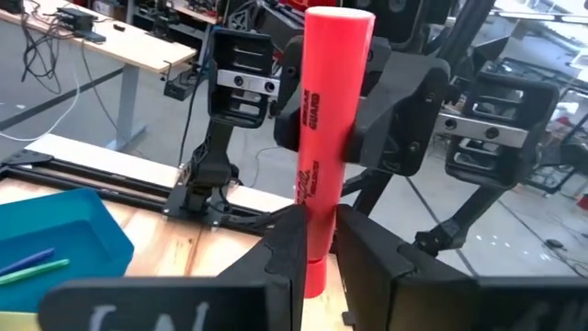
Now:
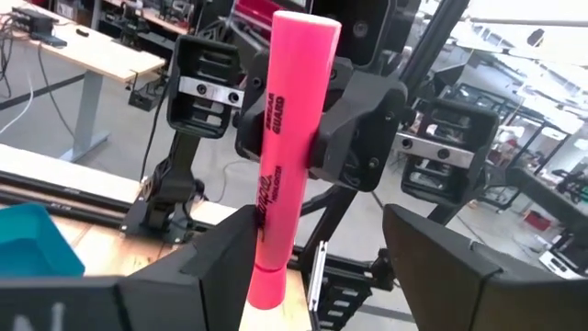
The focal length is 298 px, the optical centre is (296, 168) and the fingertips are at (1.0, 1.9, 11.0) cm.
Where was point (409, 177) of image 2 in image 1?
[453, 158]
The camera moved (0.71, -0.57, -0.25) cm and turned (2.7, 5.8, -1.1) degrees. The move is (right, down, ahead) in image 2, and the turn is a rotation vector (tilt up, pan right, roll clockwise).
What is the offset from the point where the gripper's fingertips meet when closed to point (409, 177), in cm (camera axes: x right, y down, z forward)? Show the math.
Same point in image 1: (453, 158)
Lens distortion: small
Without the rotation = (453, 158) rotated by (-2.7, -5.8, 1.1) degrees = (416, 175)
Parallax in x = 416 - 409 = 7 px, too small to triangulate
Depth by eye ≈ 18.1 cm
Right of the camera = (x - centre x) * depth / focal length = (409 - 296) * 18.1 / 298 = 6.9 cm
Down from the camera = (y - centre y) * depth / focal length = (177 - 168) * 18.1 / 298 = 0.5 cm
Offset = (right, down, depth) - fingertips = (6.9, 0.5, 18.1) - (1.0, 1.9, 11.0) = (5.9, -1.4, 7.1) cm
If I closed now, would that point be between the fingertips? no
